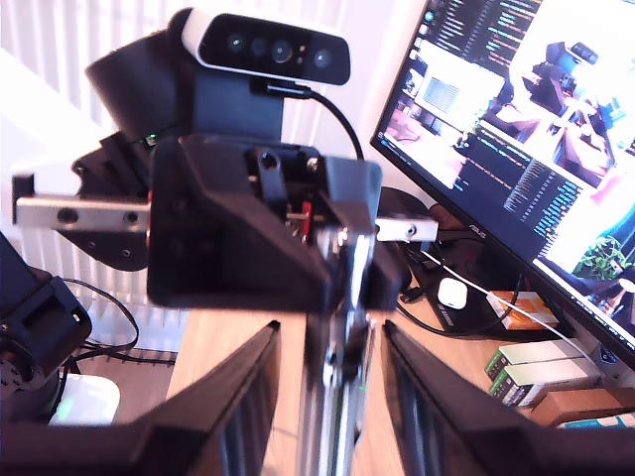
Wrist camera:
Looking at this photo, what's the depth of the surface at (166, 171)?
The depth is 15.8 cm.
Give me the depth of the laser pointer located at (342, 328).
The laser pointer located at (342, 328) sits about 11.5 cm away.
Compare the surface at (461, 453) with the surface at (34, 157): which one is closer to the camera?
Closer: the surface at (461, 453)
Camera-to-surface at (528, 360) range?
63.5 cm, roughly.
